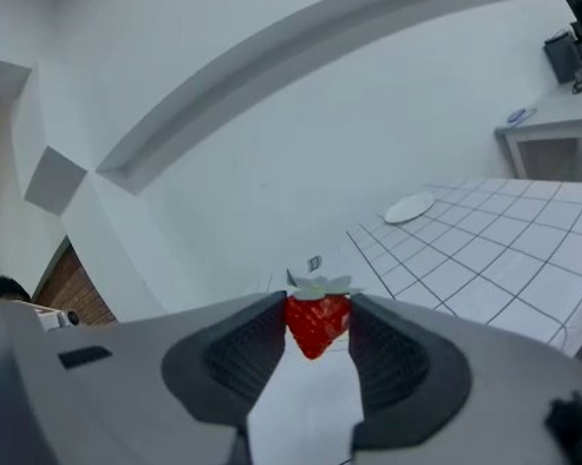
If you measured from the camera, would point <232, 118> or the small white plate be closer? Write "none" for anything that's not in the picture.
the small white plate
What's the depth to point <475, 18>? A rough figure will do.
15 inches
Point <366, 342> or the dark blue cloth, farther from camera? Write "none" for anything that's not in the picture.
none
